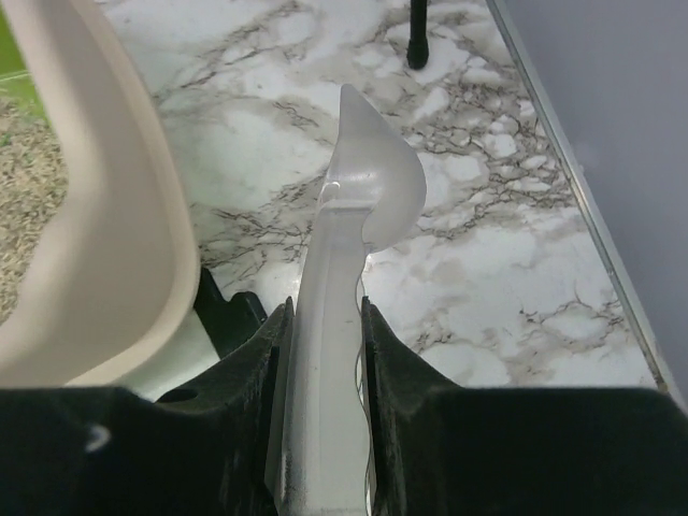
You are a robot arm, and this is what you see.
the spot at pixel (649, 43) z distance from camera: 304 mm
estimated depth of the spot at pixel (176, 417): 43 mm
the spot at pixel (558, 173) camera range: 373 mm
